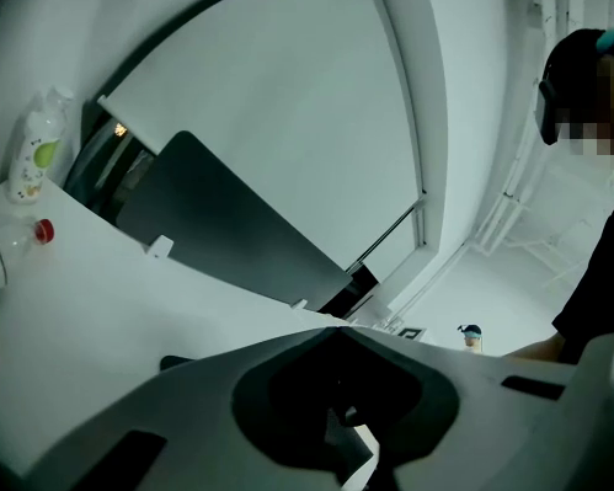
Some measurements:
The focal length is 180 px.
does point (241, 197) sit closer to the lens than point (172, 341) does
(Y/N) Answer: N
Which is closer: point (277, 161), the dark partition located at (227, 219)? Answer: the dark partition located at (227, 219)
Determine the distance from point (272, 101) to the dark partition located at (227, 219). Roughly is fine. Answer: ~33 centimetres
Compute the norm of the vector from point (172, 341) to point (241, 197). Roughly is fine. Answer: ~30 centimetres
So which is further, point (272, 101) or point (310, 261)? Answer: point (310, 261)
Is point (288, 323) set back farther from the camera than point (262, 334)? (Y/N) Answer: Y
Next, the distance between point (310, 261) and point (262, 334). Roughly is fine. Answer: ~27 centimetres
